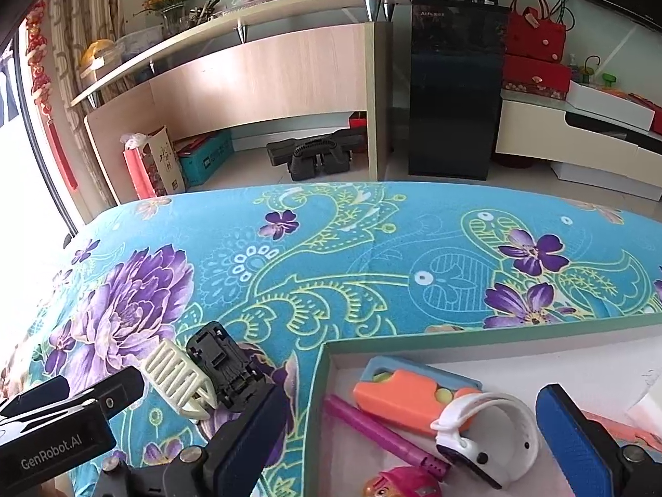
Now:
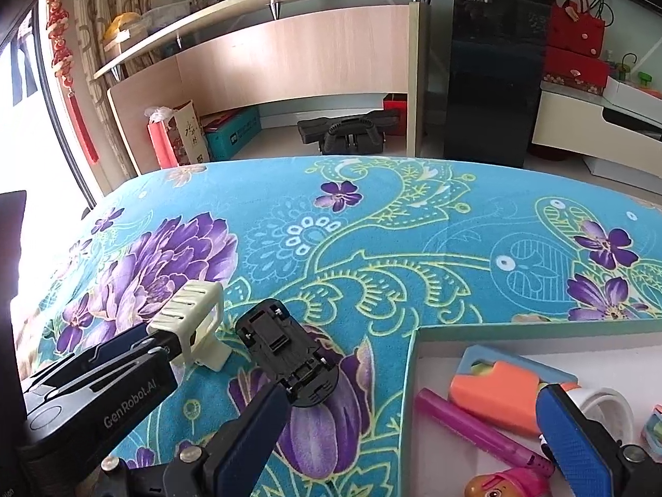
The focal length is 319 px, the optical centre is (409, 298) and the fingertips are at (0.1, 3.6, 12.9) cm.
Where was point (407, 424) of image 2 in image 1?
[314, 427]
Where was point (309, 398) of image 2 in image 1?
[242, 404]
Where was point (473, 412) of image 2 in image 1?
[375, 416]
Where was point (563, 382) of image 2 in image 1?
[463, 388]
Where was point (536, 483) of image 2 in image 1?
[418, 479]
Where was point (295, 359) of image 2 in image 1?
[232, 372]
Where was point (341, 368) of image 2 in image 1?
[272, 379]
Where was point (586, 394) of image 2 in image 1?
[470, 399]
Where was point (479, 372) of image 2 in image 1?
[381, 380]
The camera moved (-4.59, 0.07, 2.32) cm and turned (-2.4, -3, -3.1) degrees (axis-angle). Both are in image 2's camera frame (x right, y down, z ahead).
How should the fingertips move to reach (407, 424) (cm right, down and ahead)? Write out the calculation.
Same point in image 1: (314, 427)
Lens distortion: too large to triangulate
Depth by eye ~ 14.1 cm
Right of the camera ~ -0.1 cm
Down from the camera ~ 5.9 cm
From the fingertips = (right, down, depth) - fingertips = (-0.1, 5.9, 14.1) - (0.1, 3.6, 12.9) = (-0.2, 2.3, 1.2) cm
Would closing now pinch that exact spot? no
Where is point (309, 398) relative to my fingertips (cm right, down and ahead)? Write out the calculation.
Same point in image 1: (242, 404)
Lens distortion: too large to triangulate
Depth by eye ~ 15.3 cm
Right of the camera ~ -5.1 cm
Down from the camera ~ 5.1 cm
From the fingertips = (right, down, depth) - fingertips = (-5.1, 5.1, 15.3) - (0.1, 3.6, 12.9) = (-5.2, 1.5, 2.4) cm
Would closing now pinch that exact spot? no
